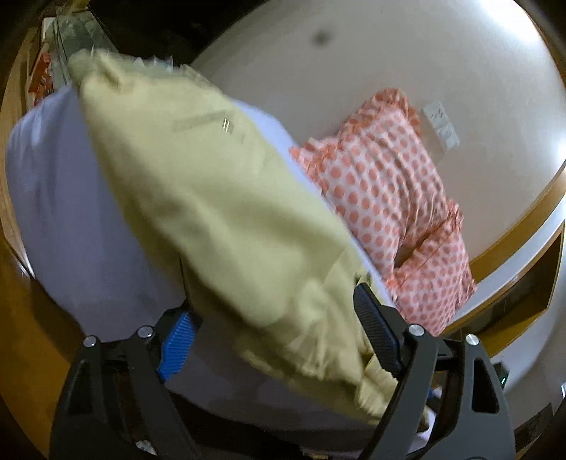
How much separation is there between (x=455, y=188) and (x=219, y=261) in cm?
87.2

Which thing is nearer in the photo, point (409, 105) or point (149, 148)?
point (149, 148)

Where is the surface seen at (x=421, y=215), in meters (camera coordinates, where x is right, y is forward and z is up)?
(0.445, 0.586, 0.052)

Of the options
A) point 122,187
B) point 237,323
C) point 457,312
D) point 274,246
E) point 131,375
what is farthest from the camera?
point 457,312

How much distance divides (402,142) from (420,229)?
0.291 metres

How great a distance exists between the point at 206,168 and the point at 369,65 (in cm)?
71.5

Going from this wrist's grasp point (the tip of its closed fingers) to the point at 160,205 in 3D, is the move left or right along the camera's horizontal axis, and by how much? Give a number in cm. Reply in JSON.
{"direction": "left", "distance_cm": 4.9}

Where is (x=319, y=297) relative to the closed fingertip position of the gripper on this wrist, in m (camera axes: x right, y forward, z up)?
(0.029, 0.027, -0.015)

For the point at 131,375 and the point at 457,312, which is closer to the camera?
the point at 131,375

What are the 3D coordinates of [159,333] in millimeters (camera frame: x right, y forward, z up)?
(-50, 71, -42)

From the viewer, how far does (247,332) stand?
0.335 feet

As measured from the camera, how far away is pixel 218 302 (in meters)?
0.094

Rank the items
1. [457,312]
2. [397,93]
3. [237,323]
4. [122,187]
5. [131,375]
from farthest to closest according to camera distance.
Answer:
[457,312]
[397,93]
[237,323]
[122,187]
[131,375]

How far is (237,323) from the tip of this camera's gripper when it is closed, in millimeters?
40

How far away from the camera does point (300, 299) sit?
13.1 centimetres

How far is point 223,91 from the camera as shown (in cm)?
60.6

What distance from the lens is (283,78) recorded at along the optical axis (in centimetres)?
56.9

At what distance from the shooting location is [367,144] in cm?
50.6

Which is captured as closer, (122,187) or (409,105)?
(122,187)

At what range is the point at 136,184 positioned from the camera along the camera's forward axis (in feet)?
0.243

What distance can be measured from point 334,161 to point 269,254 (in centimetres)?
42.4

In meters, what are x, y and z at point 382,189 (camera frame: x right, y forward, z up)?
(0.259, 0.511, 0.108)

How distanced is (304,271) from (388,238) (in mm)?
488

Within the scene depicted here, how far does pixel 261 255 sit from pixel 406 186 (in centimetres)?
58.8

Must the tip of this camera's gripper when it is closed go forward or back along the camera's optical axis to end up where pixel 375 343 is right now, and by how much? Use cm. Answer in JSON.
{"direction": "back", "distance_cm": 4.9}

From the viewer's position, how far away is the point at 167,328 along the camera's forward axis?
0.075m

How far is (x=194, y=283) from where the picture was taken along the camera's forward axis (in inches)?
3.52
